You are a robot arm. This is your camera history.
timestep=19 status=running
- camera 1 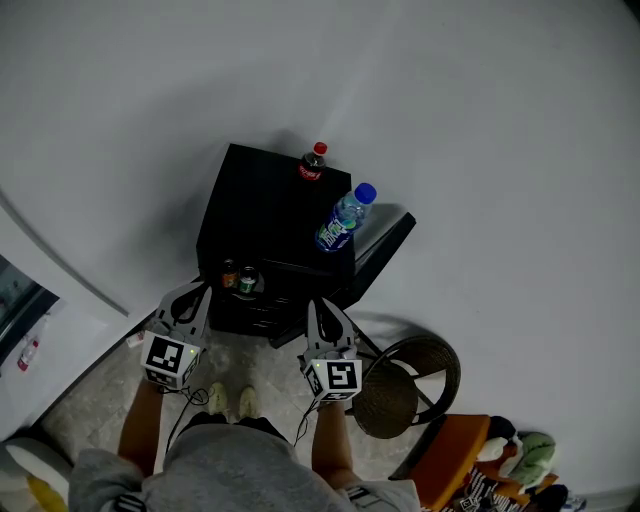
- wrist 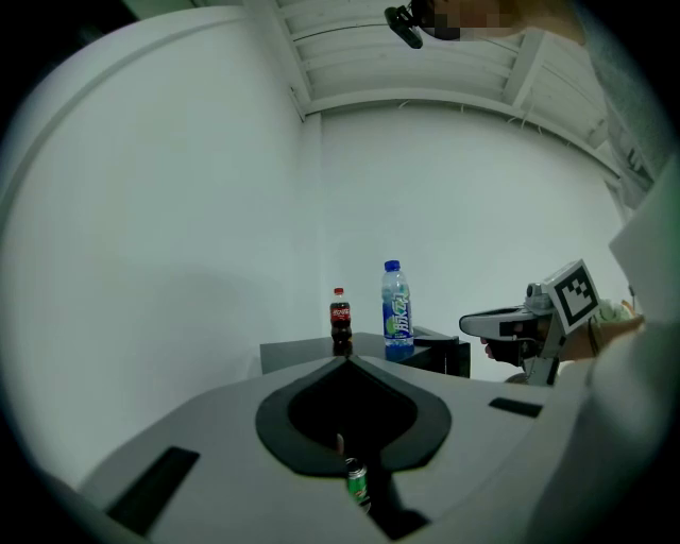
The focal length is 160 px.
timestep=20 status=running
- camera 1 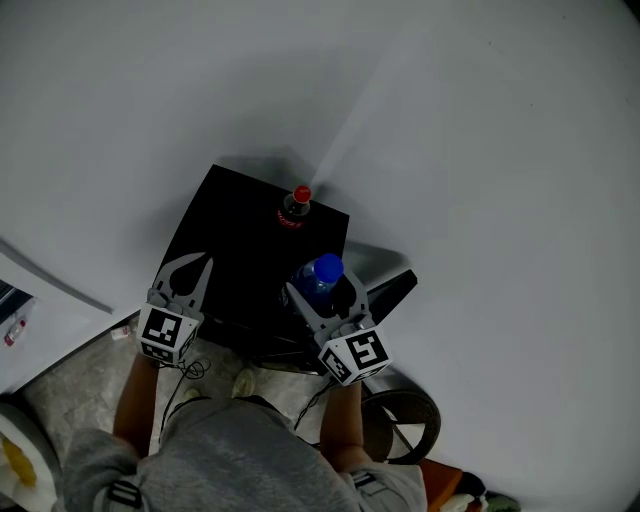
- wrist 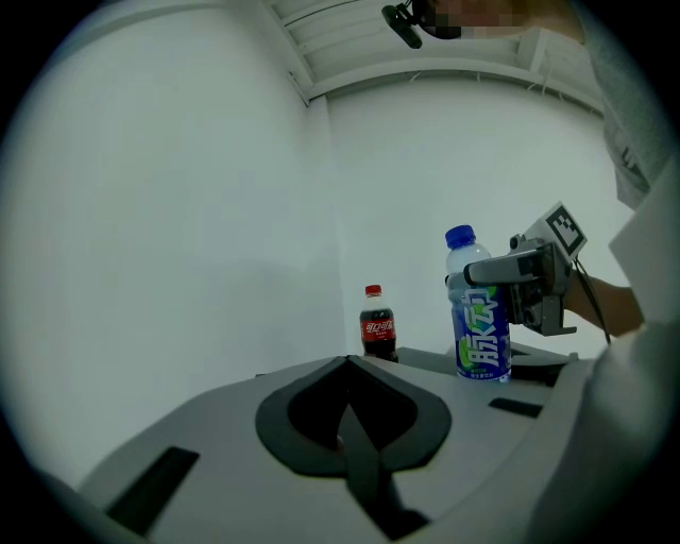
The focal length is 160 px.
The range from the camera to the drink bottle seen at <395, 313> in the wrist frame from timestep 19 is 13.8 inches.
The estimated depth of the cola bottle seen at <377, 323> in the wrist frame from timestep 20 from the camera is 10.0 inches.
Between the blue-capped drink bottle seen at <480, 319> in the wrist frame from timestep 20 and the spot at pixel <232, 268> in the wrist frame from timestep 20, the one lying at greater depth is the spot at pixel <232, 268> in the wrist frame from timestep 20.
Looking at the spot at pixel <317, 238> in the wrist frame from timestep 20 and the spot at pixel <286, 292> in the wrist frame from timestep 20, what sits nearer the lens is the spot at pixel <286, 292> in the wrist frame from timestep 20.
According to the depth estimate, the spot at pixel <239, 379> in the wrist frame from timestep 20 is 11.5 inches from the camera.
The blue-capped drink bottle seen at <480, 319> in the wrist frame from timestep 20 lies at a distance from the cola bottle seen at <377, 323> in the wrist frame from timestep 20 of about 5.9 inches.
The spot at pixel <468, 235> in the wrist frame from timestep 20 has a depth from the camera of 7.2 inches.
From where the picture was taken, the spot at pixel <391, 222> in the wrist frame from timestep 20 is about 23.6 inches away.
